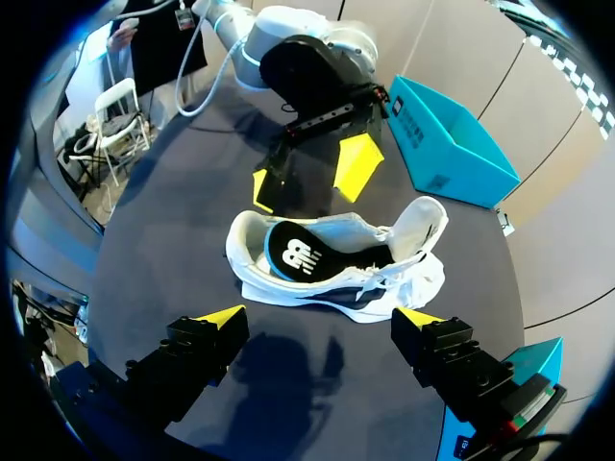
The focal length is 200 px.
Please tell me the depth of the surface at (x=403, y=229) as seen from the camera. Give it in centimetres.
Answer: around 18.2 centimeters
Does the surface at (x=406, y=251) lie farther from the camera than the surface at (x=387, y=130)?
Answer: no
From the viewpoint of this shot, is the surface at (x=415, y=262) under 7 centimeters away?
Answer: no
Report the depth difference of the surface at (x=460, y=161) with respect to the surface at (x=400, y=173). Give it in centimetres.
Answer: around -10.7 centimeters
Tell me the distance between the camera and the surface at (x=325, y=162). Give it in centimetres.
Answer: around 37.8 centimeters
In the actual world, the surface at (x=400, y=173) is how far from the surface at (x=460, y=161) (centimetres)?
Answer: around 14.2 centimeters
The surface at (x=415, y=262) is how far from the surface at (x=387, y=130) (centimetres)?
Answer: around 48.7 centimeters
